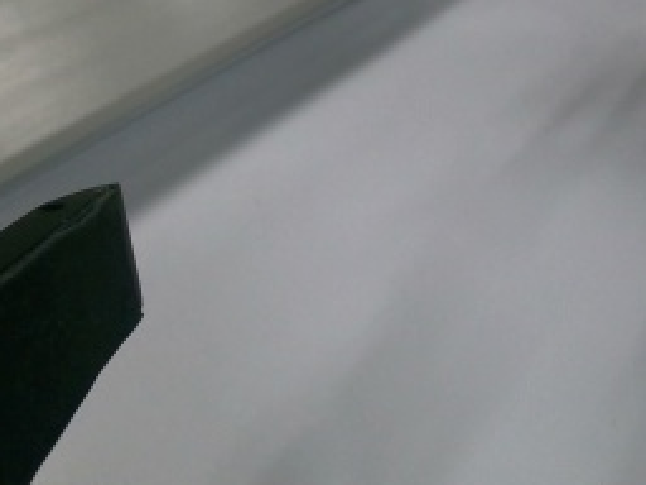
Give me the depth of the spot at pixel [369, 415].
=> 0.166 m.
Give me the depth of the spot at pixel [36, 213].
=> 0.084 m.
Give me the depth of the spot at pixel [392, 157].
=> 0.232 m.
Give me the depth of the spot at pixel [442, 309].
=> 0.188 m.
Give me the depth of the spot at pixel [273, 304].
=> 0.189 m.
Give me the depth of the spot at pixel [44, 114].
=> 0.223 m.
